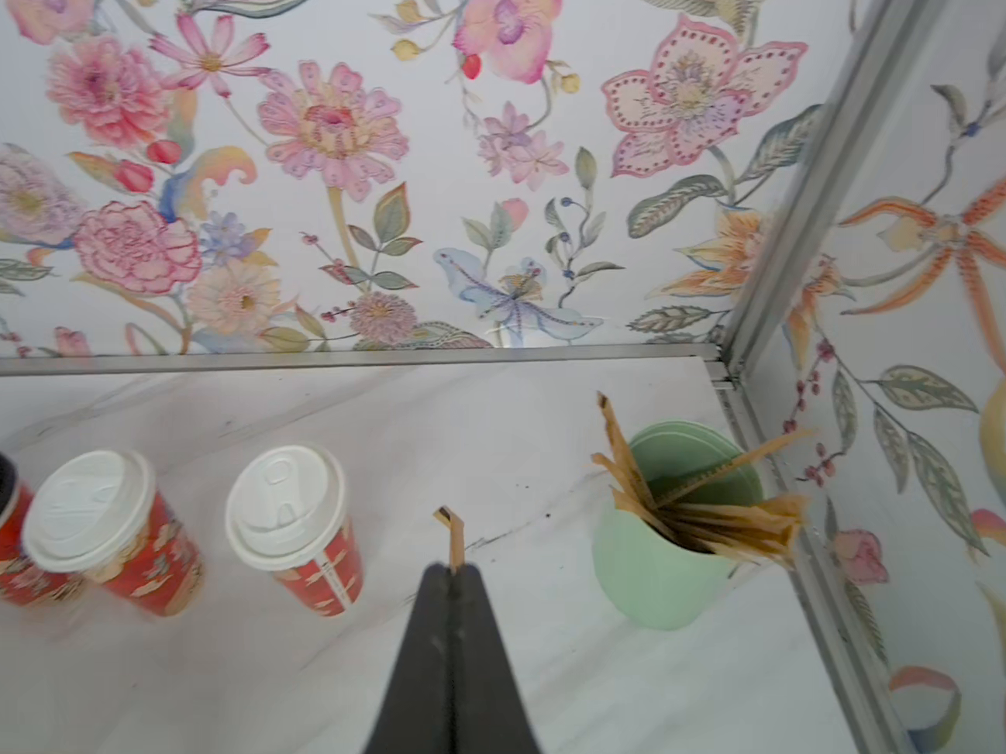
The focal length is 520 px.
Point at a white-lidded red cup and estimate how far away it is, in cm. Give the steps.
Pixel: (287, 520)
Opposite edges: (231, 545), (350, 523)
Apparent size = √((350 - 231)² + (545 - 523)²) = 121 px
Physical size ≈ 8.5 cm
Distance = focal length · physical size / apparent size = 520 · 8.5 / 121 = 36.5 cm
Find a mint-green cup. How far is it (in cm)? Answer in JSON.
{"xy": [659, 581], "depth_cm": 40.9}
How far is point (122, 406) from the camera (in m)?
0.673
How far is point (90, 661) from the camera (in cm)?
47.6
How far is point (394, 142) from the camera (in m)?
0.539
